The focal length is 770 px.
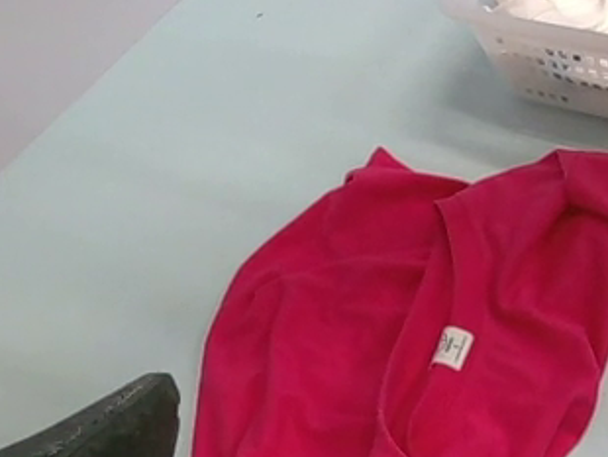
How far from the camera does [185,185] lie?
68.7cm

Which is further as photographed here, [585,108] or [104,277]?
[104,277]

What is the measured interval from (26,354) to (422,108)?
37.2 centimetres

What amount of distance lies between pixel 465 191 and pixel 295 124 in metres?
0.219

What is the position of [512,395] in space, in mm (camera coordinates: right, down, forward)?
(122, 97, 430)

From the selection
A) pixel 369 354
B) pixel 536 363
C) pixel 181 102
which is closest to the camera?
pixel 536 363

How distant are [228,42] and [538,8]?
0.361 m

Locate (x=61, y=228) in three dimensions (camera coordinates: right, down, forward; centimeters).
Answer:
(-20.7, 0.2, 70.0)

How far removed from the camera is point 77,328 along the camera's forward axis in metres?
0.610

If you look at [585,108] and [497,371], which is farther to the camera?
[585,108]

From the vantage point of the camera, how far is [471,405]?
16.96 inches

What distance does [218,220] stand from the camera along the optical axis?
64.1cm

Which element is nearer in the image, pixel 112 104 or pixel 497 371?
pixel 497 371

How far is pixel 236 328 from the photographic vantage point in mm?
538

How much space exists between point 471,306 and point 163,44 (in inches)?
20.57

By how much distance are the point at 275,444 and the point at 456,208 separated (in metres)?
0.196

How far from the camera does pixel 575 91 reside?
558 millimetres

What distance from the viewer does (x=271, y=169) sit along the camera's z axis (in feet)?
2.179

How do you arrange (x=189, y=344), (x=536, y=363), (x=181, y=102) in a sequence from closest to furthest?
(x=536, y=363) → (x=189, y=344) → (x=181, y=102)

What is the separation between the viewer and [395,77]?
0.695 m

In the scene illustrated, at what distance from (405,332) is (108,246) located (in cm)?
30.0

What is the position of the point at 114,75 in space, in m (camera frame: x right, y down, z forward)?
(-0.193, -0.157, 0.846)

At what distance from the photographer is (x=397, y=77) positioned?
2.277ft
